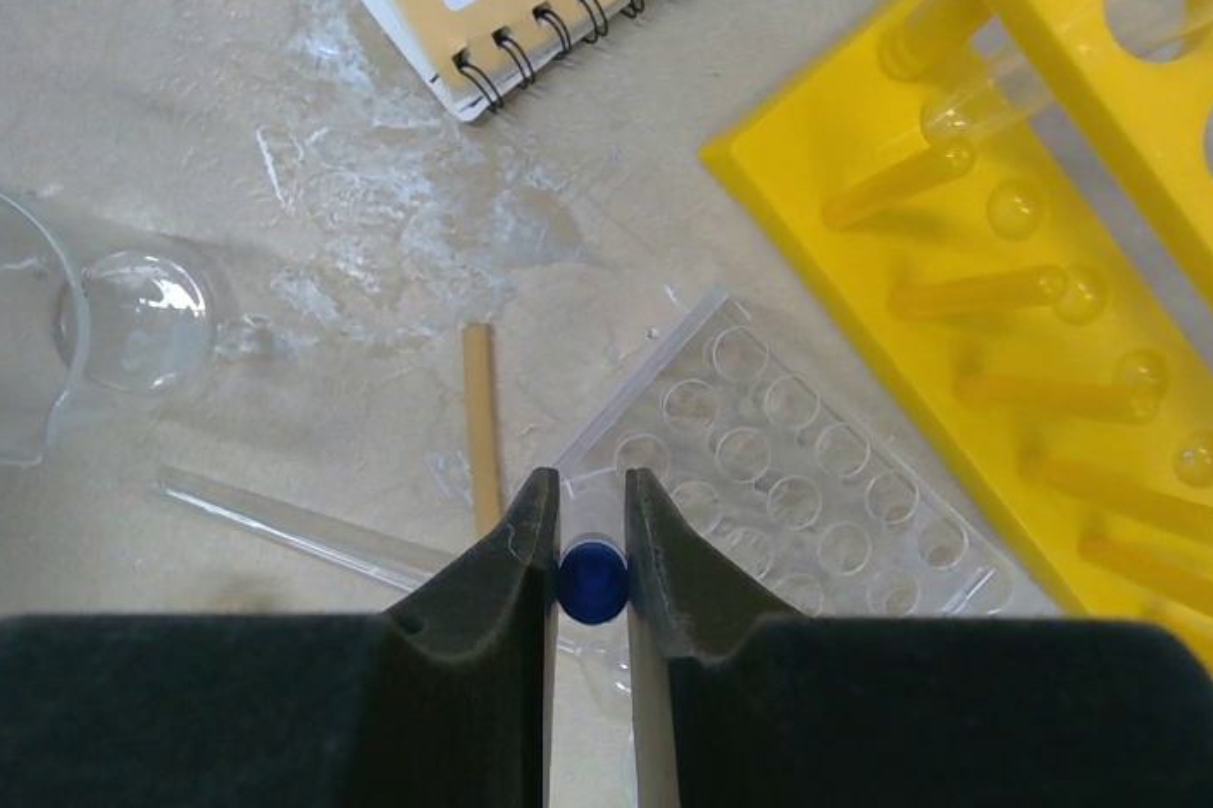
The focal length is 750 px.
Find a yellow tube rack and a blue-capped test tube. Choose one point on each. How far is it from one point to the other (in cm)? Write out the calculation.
Yellow tube rack: pixel (1098, 274), depth ≈ 21.6 cm
Blue-capped test tube: pixel (591, 583), depth ≈ 11.9 cm
Gap in the image plane ≈ 16.1 cm
Depth gap = 21.6 - 11.9 = 9.7 cm
Total distance = √(gap in the image plane² + depth gap²) = √(16.1² + 9.7²) = 18.8 cm
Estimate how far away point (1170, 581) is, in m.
0.193
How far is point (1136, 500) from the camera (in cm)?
17.7
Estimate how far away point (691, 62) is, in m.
0.220
